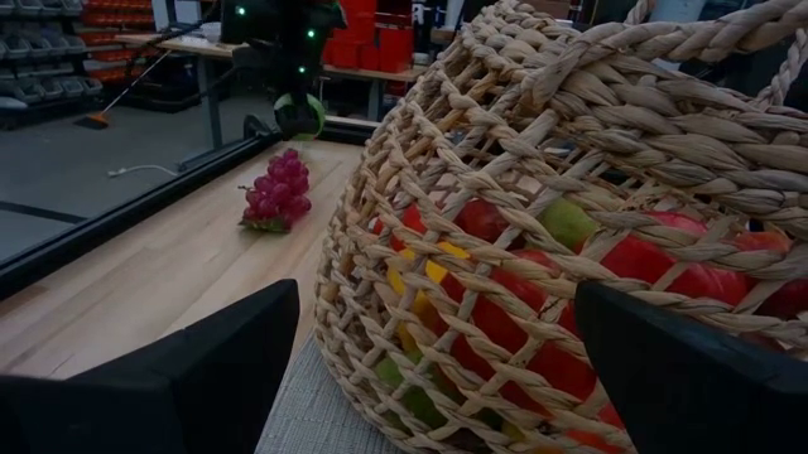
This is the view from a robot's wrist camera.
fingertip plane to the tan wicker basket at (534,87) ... 4.9 centimetres
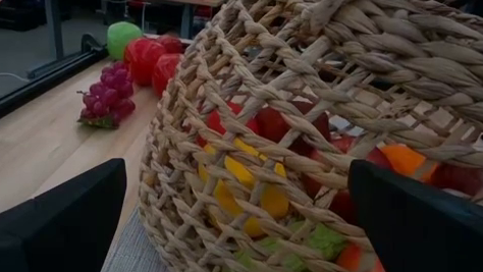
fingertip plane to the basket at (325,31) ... 5.0 centimetres
